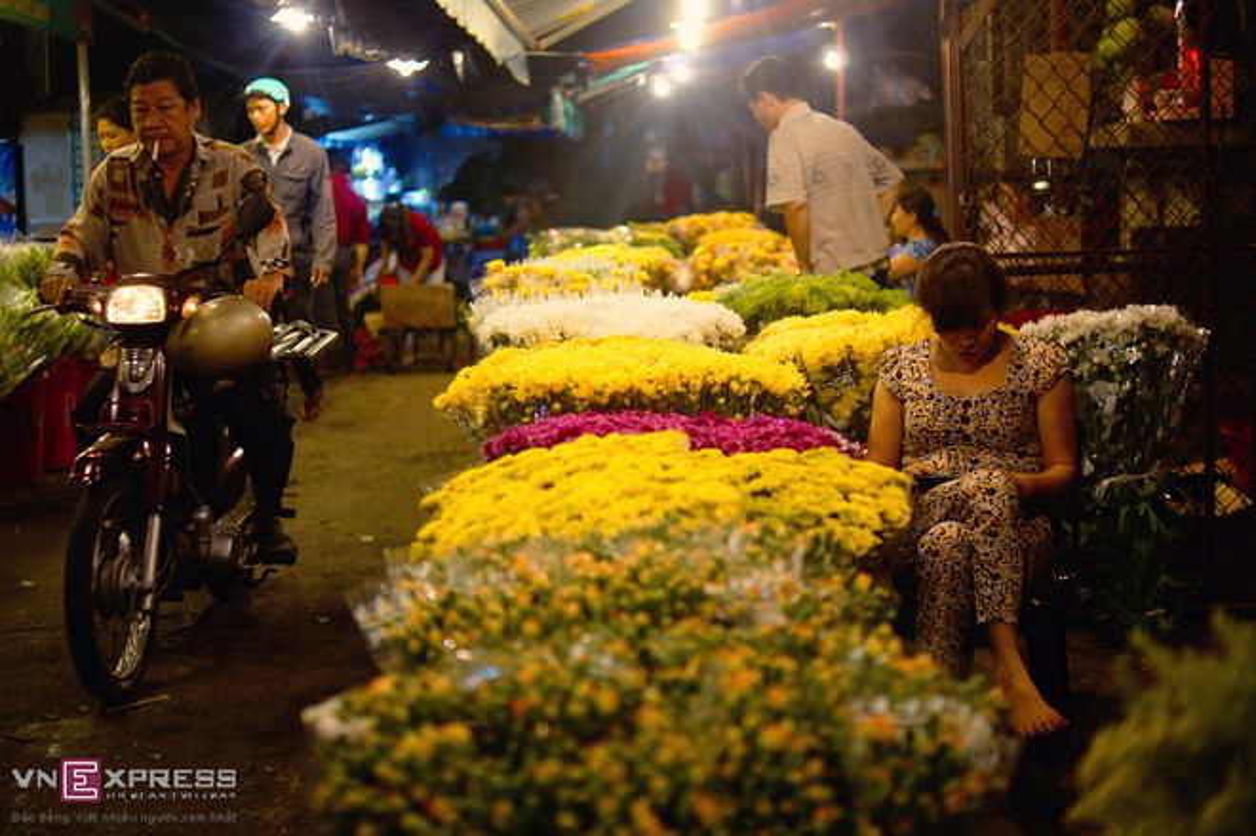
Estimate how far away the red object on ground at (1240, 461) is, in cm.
648.4
